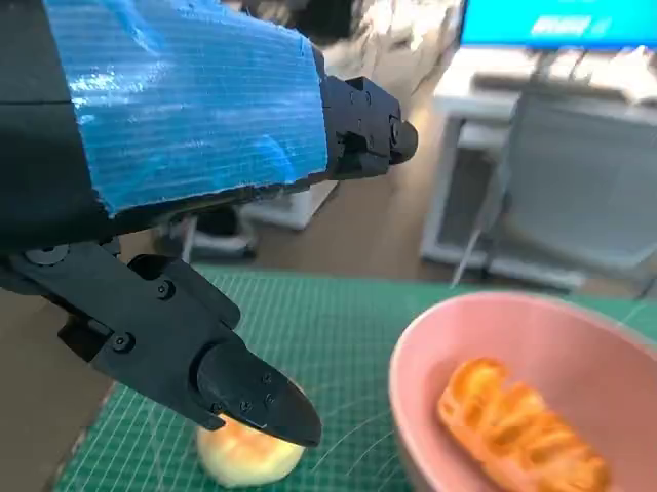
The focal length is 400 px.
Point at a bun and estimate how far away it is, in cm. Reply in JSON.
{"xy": [247, 455], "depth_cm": 26.1}
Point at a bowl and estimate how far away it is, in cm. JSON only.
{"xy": [513, 339], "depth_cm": 32.3}
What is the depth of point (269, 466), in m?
0.263
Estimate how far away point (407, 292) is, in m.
0.476
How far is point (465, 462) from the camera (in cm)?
26.2
